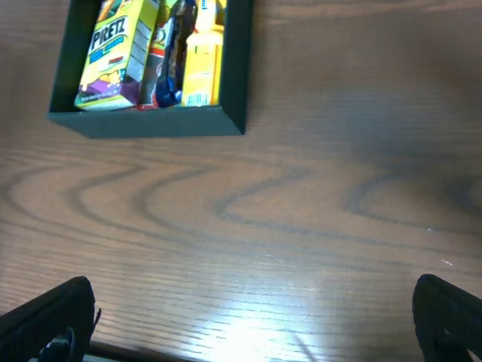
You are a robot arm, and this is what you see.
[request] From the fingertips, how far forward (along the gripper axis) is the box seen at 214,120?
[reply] 261 millimeters
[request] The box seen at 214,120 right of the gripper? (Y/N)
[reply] N
